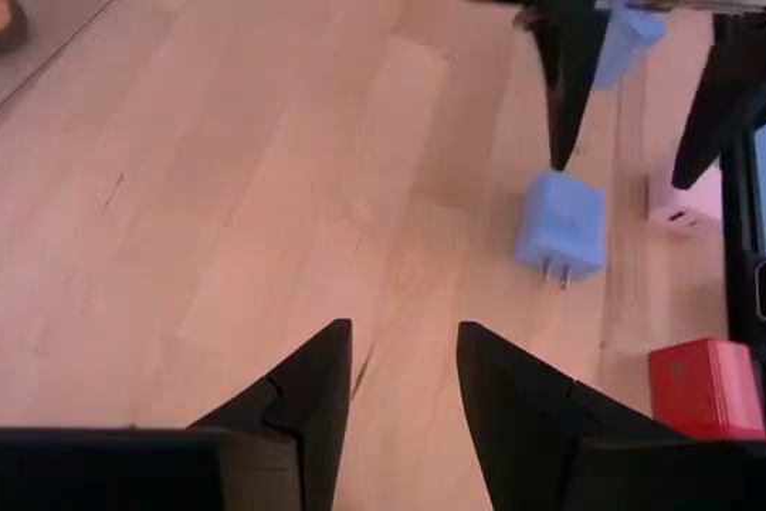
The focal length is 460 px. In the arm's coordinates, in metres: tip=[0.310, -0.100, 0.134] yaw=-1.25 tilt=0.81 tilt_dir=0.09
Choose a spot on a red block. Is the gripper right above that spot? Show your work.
Red block: pixel (704, 386)
Where the gripper would land: (318, 411)
Gap right in the image ≈ 0.199 m
Gap up in the image ≈ 0.012 m
Image right, in the arm's axes = (cos(yaw), sin(yaw)) = (cos(-1.25), sin(-1.25)) = (0.315, -0.949)
Image up, in the arm's axes = (-sin(yaw), cos(yaw)) = (0.949, 0.315)
Move = gap right × image right + gap up × image up = 0.199 × (0.315, -0.949) + 0.012 × (0.949, 0.315) = (0.074, -0.185) m
Goal = tip + move = (0.310, -0.100) + (0.074, -0.185) = (0.384, -0.285) m
Length of the move = √(0.074² + (-0.185)²) = 0.199 m
Lined up (within 0.02 m)? 0.199 ≥ 0.02, so no
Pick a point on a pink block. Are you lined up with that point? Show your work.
Pink block: pixel (681, 210)
Where the gripper would land: (318, 411)
Gap right in the image ≈ 0.239 m
Gap up in the image ≈ 0.131 m
Image right, in the arm's axes = (cos(yaw), sin(yaw)) = (cos(-1.25), sin(-1.25)) = (0.315, -0.949)
Image up, in the arm's axes = (-sin(yaw), cos(yaw)) = (0.949, 0.315)
Move = gap right × image right + gap up × image up = 0.239 × (0.315, -0.949) + 0.131 × (0.949, 0.315) = (0.200, -0.186) m
Goal = tip + move = (0.310, -0.100) + (0.200, -0.186) = (0.510, -0.286) m
Length of the move = √(0.200² + (-0.186)²) = 0.273 m
Lined up (within 0.02 m)? 0.273 ≥ 0.02, so no
